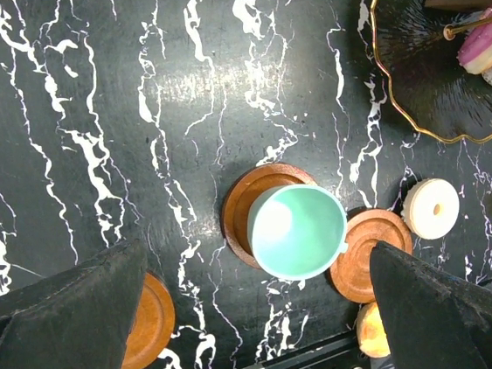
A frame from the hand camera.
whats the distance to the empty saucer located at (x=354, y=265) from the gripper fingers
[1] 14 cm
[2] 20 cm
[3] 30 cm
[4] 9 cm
[3]
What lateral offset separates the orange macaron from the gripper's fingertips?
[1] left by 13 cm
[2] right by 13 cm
[2]
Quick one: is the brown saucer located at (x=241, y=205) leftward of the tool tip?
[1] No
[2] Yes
[2]
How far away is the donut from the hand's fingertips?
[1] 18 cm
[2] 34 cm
[2]
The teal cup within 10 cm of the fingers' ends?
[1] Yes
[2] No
[2]
